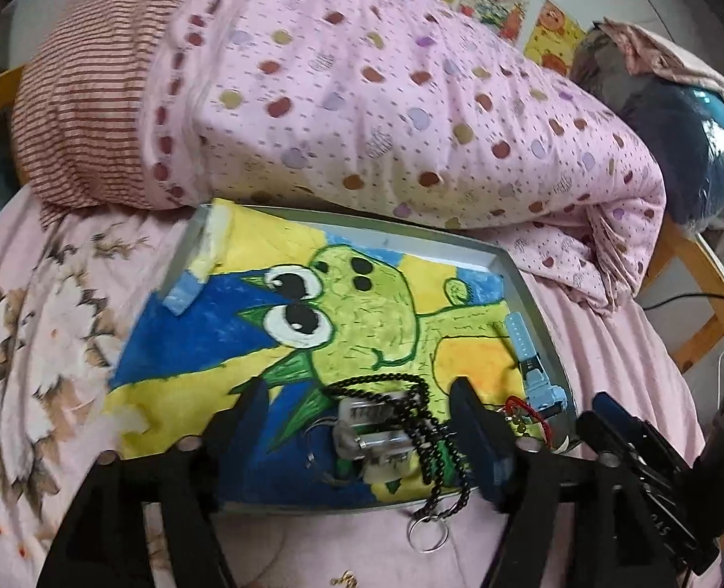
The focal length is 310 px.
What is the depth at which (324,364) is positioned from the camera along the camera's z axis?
0.740 feet

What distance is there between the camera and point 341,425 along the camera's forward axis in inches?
6.66

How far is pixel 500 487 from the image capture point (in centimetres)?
6.3

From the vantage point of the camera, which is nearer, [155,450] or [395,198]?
[155,450]

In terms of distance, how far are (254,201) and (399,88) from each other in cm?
16.3

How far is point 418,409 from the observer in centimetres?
17.8

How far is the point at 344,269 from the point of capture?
11.55 inches

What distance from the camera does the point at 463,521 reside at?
0.549 feet

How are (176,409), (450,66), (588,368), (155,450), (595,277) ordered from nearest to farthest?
1. (155,450)
2. (176,409)
3. (450,66)
4. (588,368)
5. (595,277)

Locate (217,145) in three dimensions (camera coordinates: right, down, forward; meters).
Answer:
(-0.109, -0.113, 0.195)

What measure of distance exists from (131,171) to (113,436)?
0.720 feet

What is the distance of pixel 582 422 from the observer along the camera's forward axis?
140mm

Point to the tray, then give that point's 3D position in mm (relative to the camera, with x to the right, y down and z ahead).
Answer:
[514, 280], at (179, -17, 328)

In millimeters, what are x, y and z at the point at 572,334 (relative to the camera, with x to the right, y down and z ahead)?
(271, 50, 327)

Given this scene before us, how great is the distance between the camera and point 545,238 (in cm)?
36.8

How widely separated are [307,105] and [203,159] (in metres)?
0.092

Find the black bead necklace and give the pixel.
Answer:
(425, 430)

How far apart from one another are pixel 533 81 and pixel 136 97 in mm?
394

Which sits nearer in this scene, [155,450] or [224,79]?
[155,450]
